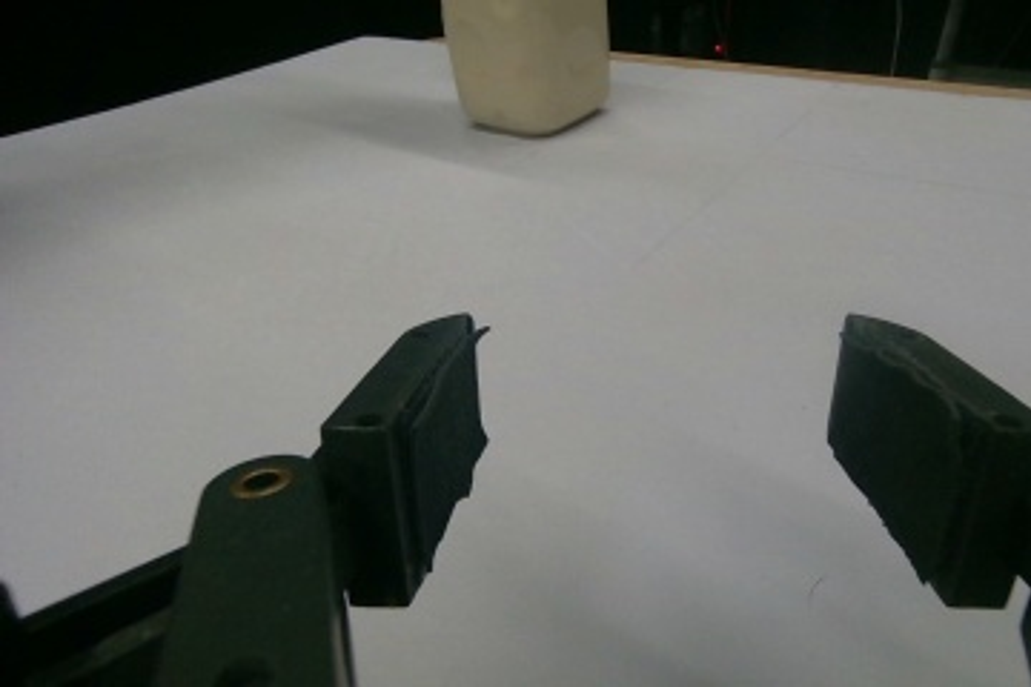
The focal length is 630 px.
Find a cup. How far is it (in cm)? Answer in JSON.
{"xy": [528, 67], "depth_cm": 34.9}
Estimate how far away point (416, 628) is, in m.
0.14
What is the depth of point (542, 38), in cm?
34.3
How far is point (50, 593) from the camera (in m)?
0.15
